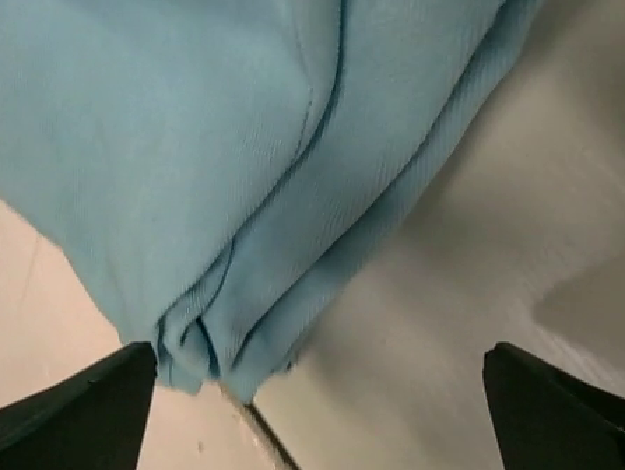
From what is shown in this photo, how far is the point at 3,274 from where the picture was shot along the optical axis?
0.383m

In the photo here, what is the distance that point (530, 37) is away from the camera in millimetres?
142

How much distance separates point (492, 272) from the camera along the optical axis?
16.0 centimetres

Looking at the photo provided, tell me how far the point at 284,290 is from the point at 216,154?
47 millimetres

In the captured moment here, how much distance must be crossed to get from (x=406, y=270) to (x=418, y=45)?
74 millimetres

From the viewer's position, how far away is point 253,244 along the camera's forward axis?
0.576 ft

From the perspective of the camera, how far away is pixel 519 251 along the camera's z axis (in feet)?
0.504

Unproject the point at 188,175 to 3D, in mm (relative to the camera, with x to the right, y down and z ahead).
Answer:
(-40, -19, 179)

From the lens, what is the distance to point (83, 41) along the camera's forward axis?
21.8 centimetres

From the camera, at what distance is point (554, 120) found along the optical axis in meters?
0.141

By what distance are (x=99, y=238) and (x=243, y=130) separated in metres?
0.107

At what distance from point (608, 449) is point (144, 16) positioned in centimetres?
17.7

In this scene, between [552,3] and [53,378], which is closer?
[552,3]

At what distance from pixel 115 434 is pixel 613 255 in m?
0.128

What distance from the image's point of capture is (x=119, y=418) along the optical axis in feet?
0.398

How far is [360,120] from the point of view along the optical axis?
0.469 feet

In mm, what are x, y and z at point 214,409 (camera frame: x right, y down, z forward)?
(-46, 83, 257)

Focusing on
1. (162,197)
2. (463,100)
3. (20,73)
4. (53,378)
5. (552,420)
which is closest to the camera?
(552,420)

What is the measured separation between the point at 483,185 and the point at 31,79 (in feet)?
0.655

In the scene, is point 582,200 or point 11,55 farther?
point 11,55

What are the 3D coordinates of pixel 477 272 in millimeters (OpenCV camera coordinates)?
(49, 11, 163)

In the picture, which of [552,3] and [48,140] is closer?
[552,3]

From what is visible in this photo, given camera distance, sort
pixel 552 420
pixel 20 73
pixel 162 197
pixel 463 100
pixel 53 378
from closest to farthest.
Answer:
pixel 552 420 → pixel 463 100 → pixel 162 197 → pixel 20 73 → pixel 53 378
